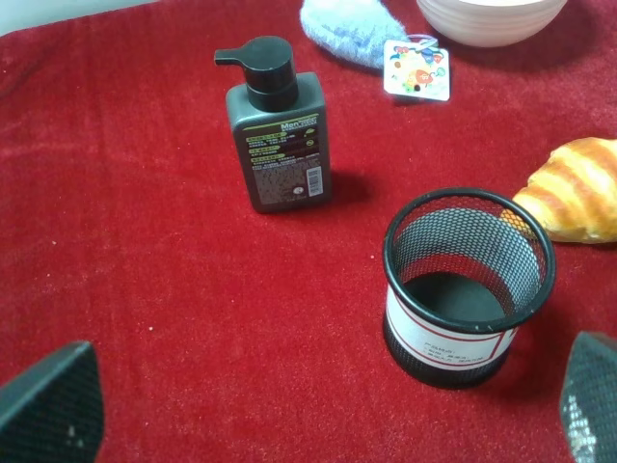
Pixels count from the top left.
Question: Would the grey pump bottle go between two walls 3 cm apart?
Answer: no

Question: Estimate depth: the grey pump bottle.
Answer: 37.8 cm

